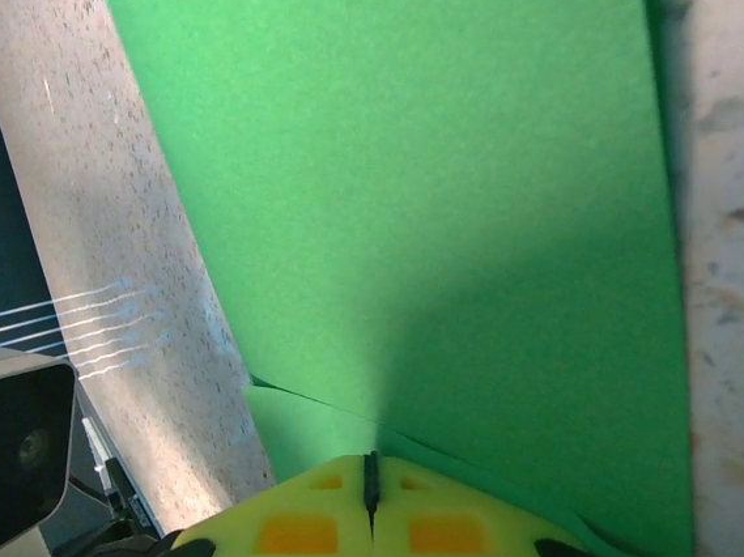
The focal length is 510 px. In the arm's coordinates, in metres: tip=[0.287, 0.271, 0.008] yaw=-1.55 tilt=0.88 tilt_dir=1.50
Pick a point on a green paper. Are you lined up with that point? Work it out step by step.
Green paper: at (415, 161)
Where the gripper would land if it went straight down: (391, 474)
Gap right in the picture ≈ 0.009 m
Gap up in the picture ≈ 0.059 m
Picture right, in the arm's axes = (cos(yaw), sin(yaw)) = (cos(-1.55), sin(-1.55)) = (0.021, -1.000)
Picture up, in the arm's axes = (-sin(yaw), cos(yaw)) = (1.000, 0.021)
Move = gap right × picture right + gap up × picture up = 0.009 × (0.021, -1.000) + 0.059 × (1.000, 0.021) = (0.059, -0.008) m
New position = tip + move = (0.287, 0.271) + (0.059, -0.008) = (0.346, 0.263) m
Length of the move = √(0.059² + (-0.008)²) = 0.060 m
Lined up (within 0.02 m)? 0.060 ≥ 0.02, so no
